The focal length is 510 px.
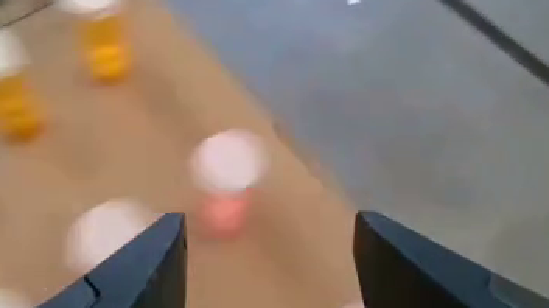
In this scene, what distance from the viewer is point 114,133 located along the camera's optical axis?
26.5 cm

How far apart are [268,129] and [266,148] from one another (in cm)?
1.2

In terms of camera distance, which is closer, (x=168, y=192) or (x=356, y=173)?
(x=168, y=192)

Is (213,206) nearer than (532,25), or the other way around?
(213,206)

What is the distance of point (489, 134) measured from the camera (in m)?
1.536

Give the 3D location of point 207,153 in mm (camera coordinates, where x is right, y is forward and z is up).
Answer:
(-28, 203, 0)

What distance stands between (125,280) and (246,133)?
0.676ft

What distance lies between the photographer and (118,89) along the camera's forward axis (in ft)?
0.913

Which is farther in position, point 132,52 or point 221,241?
point 132,52

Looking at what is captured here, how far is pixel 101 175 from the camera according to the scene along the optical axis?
25.3 cm

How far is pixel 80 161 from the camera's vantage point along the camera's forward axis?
0.836 feet

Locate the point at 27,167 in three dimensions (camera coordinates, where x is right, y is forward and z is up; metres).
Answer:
(-0.128, 0.249, -0.007)

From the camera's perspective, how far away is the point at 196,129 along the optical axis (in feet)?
0.893

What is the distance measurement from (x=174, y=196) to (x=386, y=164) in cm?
124.1

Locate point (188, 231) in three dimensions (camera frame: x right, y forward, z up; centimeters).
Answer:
(-4.2, 24.5, -3.8)

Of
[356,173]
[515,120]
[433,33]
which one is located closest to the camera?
[356,173]

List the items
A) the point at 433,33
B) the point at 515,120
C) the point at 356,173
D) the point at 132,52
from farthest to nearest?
the point at 433,33
the point at 515,120
the point at 356,173
the point at 132,52

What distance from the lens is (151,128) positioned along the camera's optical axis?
0.269m

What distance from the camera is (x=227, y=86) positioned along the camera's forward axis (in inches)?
11.34

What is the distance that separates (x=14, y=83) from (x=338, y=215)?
16.9cm

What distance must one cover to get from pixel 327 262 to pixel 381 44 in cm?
149.5

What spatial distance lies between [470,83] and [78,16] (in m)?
1.563

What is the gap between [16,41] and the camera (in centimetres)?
28.4
